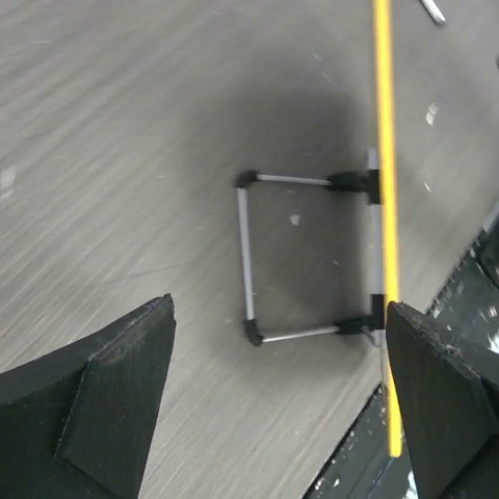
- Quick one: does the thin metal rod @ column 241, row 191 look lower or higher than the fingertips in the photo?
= higher
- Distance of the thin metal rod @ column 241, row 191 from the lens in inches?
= 16.3
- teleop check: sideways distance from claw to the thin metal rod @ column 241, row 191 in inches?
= 1.5 to the left
